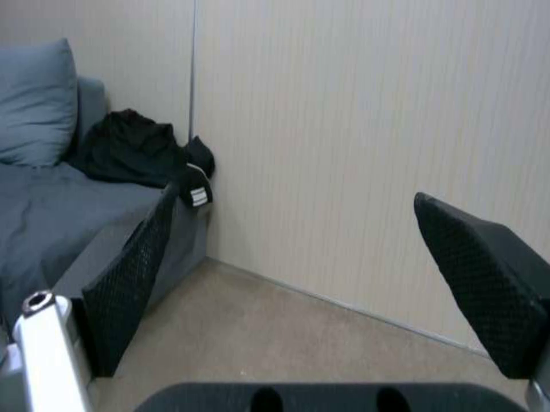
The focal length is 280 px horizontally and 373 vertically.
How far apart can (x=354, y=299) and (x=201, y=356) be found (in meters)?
0.567

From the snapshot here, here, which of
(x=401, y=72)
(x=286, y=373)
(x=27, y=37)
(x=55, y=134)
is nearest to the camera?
(x=286, y=373)

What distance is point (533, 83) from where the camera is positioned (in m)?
0.788

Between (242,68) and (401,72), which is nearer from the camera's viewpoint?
(401,72)

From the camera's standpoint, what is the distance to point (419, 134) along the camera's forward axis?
0.905m

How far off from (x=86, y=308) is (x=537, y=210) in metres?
1.107

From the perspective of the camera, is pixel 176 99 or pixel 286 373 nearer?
pixel 286 373

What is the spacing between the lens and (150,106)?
4.057ft

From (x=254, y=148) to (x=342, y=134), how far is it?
0.343m

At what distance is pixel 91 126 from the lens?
3.892 feet

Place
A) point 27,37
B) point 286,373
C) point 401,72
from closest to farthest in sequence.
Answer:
point 286,373 → point 401,72 → point 27,37

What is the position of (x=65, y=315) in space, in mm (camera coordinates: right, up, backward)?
(-49, -19, -65)

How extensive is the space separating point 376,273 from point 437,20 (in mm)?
643

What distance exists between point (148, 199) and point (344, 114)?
0.679 meters

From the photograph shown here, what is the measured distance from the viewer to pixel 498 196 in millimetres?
849

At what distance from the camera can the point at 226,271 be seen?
1185mm

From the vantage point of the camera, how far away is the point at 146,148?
42.01 inches

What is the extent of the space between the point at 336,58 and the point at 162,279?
81.3 cm

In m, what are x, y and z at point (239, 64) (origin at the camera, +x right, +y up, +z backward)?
(-0.143, 0.417, -1.081)

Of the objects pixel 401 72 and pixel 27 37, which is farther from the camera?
pixel 27 37

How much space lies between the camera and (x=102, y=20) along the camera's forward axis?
1263 mm

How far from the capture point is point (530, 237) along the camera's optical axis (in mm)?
838

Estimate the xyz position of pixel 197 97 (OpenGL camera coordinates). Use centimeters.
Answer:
(-32.6, 34.5, -115.8)
